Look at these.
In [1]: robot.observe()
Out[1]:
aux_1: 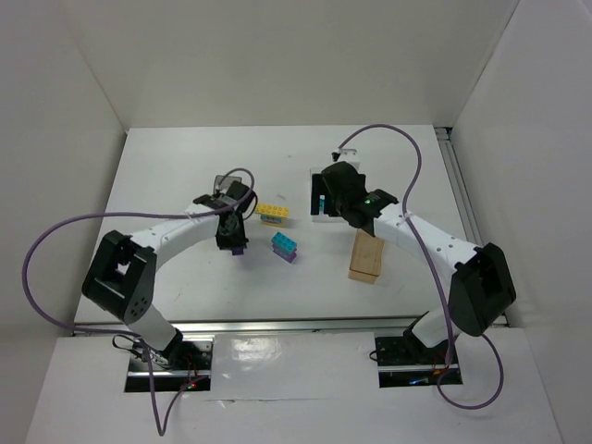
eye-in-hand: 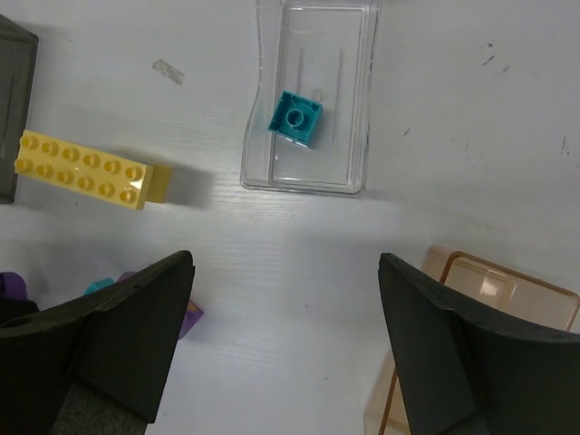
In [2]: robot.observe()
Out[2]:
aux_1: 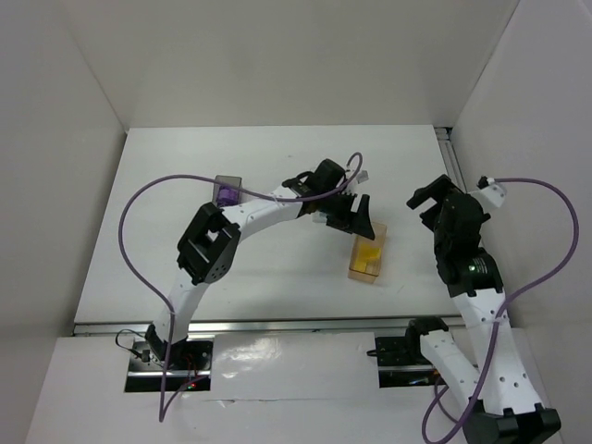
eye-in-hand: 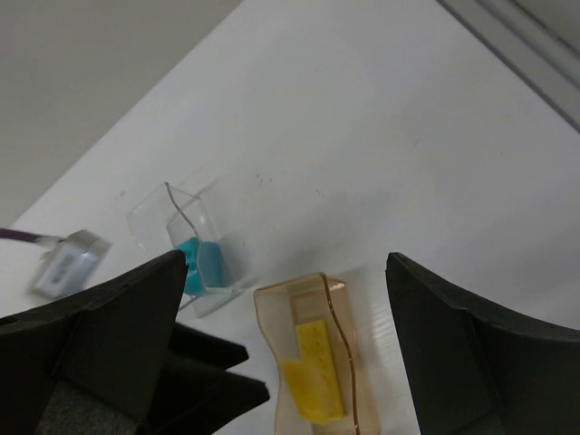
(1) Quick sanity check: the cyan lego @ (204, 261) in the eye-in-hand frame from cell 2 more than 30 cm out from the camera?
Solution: Yep.
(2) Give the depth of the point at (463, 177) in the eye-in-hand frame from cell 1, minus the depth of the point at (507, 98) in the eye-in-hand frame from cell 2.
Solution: -7.3 cm.
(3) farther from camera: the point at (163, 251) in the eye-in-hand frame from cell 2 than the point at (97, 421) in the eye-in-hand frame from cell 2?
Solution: Yep.
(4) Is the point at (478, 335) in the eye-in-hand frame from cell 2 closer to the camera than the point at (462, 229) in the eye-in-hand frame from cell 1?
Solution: Yep.
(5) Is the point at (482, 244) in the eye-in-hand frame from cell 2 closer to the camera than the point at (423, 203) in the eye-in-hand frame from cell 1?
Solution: Nope.
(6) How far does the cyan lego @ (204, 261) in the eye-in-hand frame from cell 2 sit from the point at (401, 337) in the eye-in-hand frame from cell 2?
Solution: 34.4 cm.
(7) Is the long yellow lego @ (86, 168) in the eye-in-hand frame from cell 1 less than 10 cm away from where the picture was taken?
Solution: Nope.
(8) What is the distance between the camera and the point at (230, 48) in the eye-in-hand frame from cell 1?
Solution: 29.3 cm.
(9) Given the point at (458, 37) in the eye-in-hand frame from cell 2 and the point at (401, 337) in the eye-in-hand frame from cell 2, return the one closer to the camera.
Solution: The point at (401, 337) in the eye-in-hand frame from cell 2.
